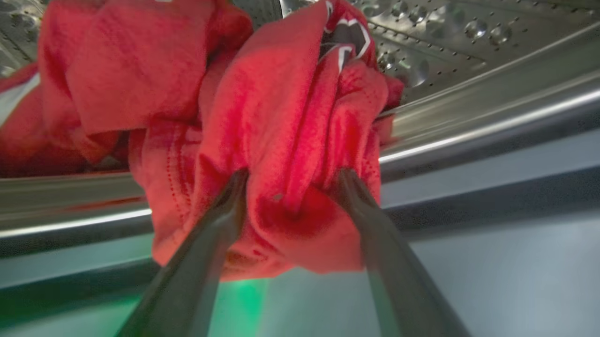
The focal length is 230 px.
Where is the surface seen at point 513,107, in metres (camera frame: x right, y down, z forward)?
(0.084, -0.021, 0.088)

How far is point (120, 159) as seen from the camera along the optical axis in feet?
0.38

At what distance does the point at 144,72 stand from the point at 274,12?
223 mm

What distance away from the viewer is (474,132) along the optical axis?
0.09 m

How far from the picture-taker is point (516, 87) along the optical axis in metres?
0.09

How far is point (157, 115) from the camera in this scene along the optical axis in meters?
0.11

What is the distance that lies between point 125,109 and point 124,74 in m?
0.01

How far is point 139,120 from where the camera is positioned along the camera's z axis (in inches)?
4.17

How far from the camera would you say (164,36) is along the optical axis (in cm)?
10.3

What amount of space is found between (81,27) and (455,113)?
0.17 metres

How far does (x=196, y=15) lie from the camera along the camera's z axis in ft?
0.36

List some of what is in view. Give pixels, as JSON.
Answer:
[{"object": "clothes", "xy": [281, 107]}]

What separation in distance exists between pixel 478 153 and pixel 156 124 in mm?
142

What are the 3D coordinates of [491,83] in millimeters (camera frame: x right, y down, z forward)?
(85, -35, 100)

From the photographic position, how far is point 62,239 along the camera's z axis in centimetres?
9.1
